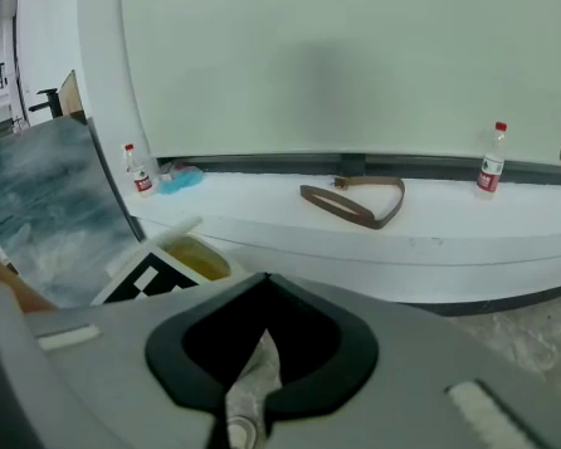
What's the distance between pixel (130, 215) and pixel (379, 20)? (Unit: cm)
115.5 centimetres

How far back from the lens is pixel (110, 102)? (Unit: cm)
49.5 centimetres

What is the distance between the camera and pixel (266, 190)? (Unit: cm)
63.1 centimetres

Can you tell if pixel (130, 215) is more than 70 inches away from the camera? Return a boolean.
false

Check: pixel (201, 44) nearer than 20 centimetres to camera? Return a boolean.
false

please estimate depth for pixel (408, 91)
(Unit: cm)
35.3 centimetres

